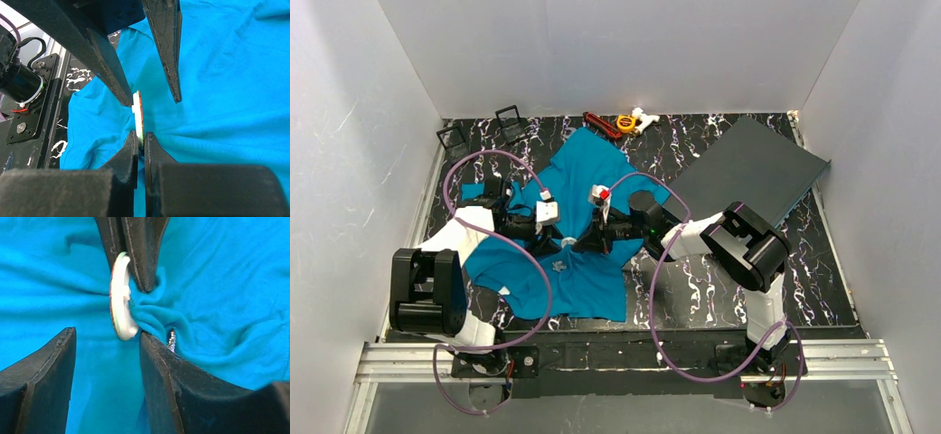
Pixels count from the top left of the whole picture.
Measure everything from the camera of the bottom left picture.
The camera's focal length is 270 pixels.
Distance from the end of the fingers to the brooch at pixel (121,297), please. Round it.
4 cm
